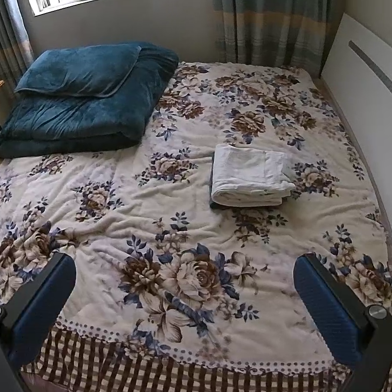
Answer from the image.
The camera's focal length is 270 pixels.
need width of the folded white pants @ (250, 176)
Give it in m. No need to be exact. Around 0.28 metres.
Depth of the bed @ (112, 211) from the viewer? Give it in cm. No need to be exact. Around 93 centimetres.
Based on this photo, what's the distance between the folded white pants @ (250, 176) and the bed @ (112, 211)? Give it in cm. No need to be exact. Around 50 centimetres.
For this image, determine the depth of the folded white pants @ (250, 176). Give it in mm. Around 877 millimetres.
